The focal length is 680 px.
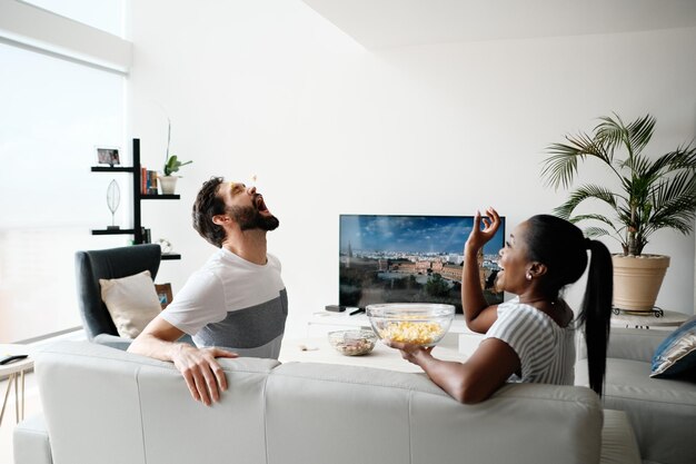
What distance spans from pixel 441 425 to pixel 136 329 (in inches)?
114

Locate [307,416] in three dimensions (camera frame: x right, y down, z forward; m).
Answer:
(-0.09, 0.42, 1.56)

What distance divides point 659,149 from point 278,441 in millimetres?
4076

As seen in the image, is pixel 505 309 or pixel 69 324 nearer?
pixel 505 309

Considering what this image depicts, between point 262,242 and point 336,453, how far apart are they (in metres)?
0.87

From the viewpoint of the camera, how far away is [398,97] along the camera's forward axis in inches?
212

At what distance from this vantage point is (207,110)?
605 cm

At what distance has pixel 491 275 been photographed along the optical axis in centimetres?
498

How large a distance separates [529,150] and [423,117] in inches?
33.9

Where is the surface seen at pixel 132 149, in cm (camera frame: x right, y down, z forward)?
(-177, -68, 561)

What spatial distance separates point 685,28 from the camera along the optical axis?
465 centimetres

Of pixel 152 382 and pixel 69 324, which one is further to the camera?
pixel 69 324

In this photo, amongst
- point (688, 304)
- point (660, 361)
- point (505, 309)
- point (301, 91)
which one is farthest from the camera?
point (301, 91)

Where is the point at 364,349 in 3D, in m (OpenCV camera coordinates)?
(0.08, 0.62, 3.57)

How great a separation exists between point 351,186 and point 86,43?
2562mm

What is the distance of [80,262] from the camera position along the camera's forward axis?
389 centimetres

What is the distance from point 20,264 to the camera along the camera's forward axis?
5.29 m

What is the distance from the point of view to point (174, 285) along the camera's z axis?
6320 millimetres

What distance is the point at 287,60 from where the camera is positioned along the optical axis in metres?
5.75

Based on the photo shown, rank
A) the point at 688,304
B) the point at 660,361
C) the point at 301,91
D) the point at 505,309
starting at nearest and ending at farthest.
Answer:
the point at 505,309, the point at 660,361, the point at 688,304, the point at 301,91

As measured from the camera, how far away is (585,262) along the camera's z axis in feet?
5.85

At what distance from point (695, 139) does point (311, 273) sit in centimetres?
306

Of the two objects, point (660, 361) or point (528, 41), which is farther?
point (528, 41)
